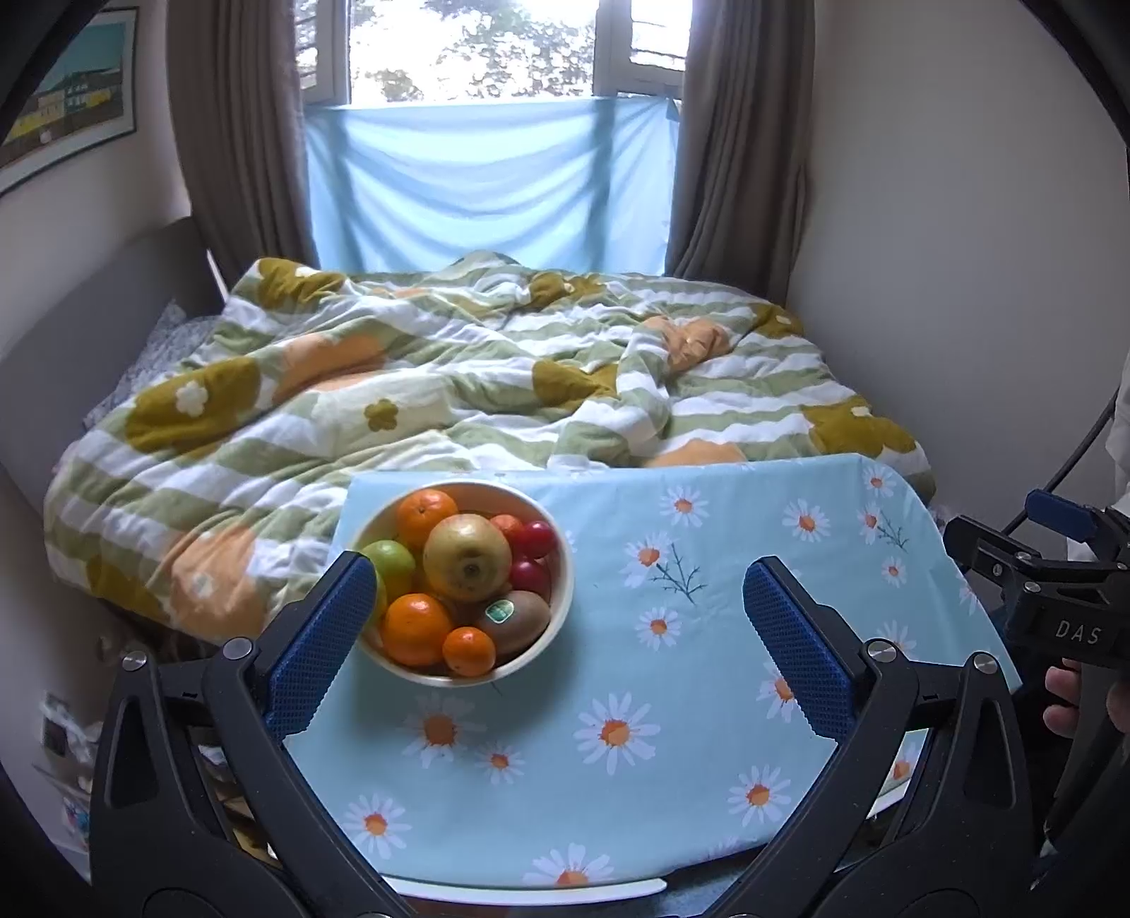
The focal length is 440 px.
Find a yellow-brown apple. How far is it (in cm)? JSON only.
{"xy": [467, 555], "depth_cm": 30.3}
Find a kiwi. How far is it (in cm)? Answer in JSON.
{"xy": [515, 622], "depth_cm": 29.8}
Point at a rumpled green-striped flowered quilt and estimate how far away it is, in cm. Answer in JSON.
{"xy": [460, 381], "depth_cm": 81.7}
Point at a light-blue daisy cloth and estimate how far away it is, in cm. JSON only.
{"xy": [635, 706], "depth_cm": 28.5}
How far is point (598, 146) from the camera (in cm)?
125.9
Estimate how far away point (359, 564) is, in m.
0.10
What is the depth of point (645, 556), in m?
0.39
